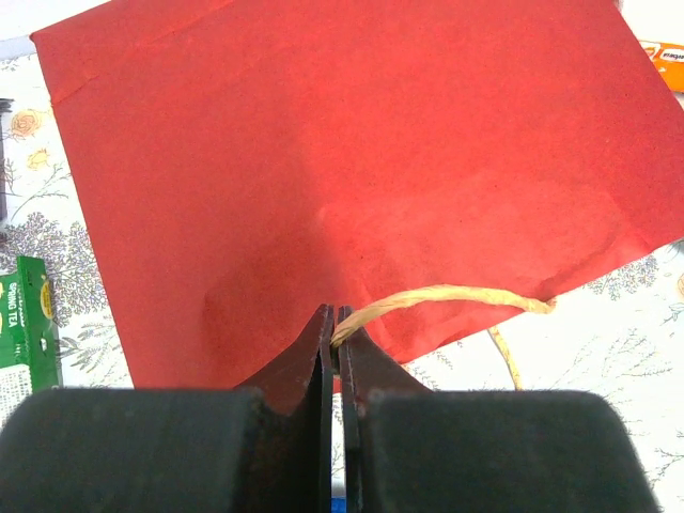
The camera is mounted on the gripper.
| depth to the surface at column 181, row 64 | 8.7in. |
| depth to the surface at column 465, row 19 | 8.3in. |
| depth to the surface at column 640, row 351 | 11.8in. |
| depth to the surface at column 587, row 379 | 11.7in. |
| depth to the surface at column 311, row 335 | 4.5in. |
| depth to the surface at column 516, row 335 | 12.1in. |
